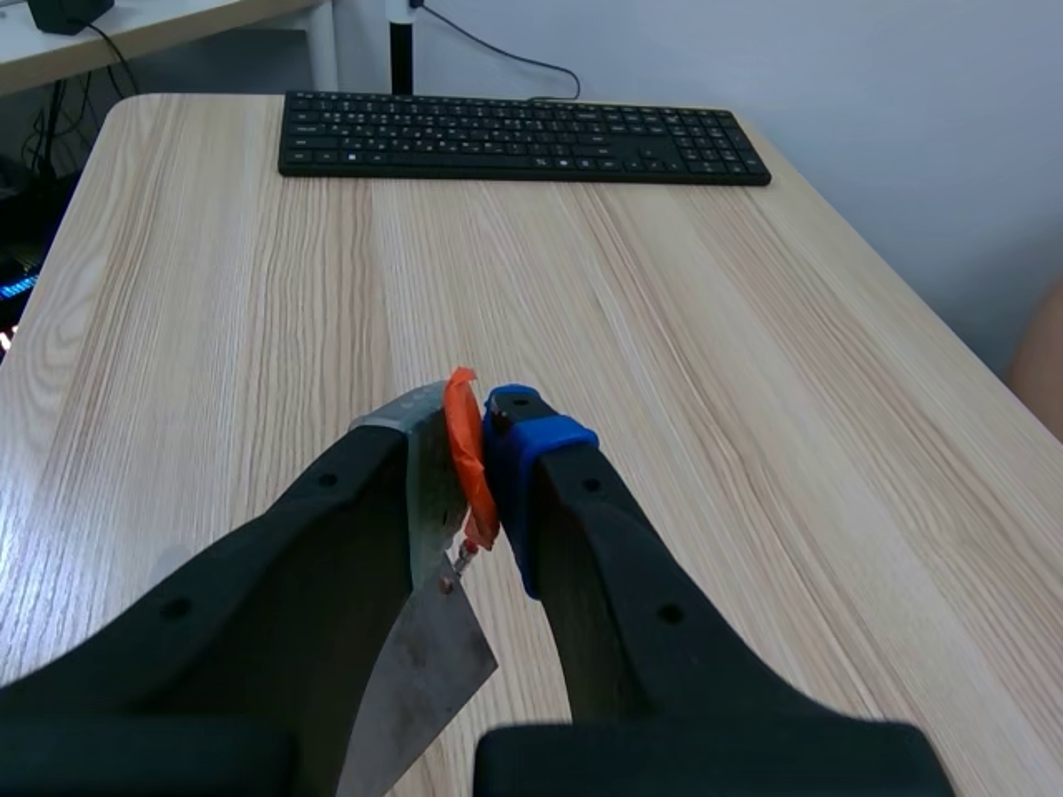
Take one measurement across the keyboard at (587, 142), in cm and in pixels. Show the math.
Actual size ~ 40.6 cm
Endpoints: (281, 133), (753, 147)
Size in pixels = sqrt((753 - 281)**2 + (147 - 133)**2) = 472 px
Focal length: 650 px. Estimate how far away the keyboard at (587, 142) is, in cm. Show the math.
Depth = focal length * actual size / size in pixels = 650 * 40.6 / 472 = 55.9 cm
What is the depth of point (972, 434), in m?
0.390
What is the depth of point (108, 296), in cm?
38.2
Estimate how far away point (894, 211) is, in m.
0.652
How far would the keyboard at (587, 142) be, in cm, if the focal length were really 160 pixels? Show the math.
Depth = focal length * actual size / size in pixels = 160 * 40.6 / 472 = 13.8 cm
